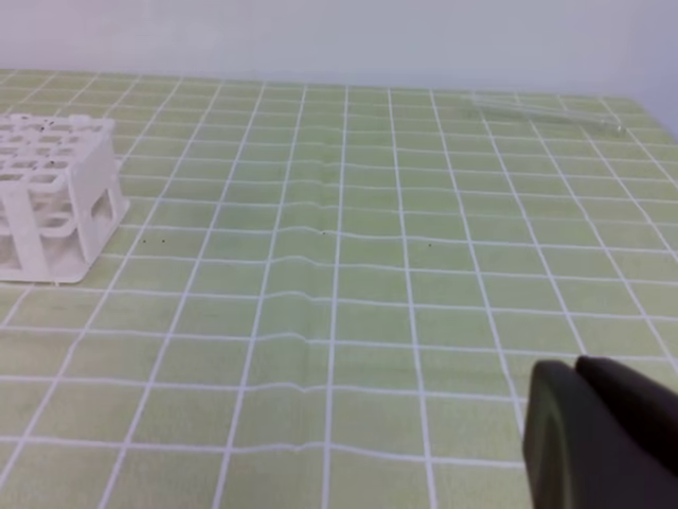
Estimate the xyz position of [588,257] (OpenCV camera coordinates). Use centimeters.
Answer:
(18.2, -1.1, 45.3)

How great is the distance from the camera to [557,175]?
22.17 inches

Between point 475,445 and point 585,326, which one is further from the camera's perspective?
point 585,326

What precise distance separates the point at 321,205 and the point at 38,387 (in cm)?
25.0

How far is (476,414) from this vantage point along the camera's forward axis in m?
0.32

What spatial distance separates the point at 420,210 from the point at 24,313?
0.29 metres

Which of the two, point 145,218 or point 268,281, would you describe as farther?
point 145,218

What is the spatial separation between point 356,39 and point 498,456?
1.830 feet

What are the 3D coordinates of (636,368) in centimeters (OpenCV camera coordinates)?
(16.9, 5.2, 35.6)

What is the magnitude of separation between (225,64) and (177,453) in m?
0.56

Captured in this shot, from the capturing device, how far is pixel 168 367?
34.5 centimetres

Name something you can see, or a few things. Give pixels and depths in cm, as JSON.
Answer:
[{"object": "test tube", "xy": [546, 111], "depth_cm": 69.8}]

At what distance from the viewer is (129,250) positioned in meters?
0.44

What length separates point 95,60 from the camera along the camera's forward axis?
760 millimetres

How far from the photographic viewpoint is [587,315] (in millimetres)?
396

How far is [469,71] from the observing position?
0.75 meters

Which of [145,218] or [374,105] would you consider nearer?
[145,218]

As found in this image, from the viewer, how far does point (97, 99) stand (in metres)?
0.68
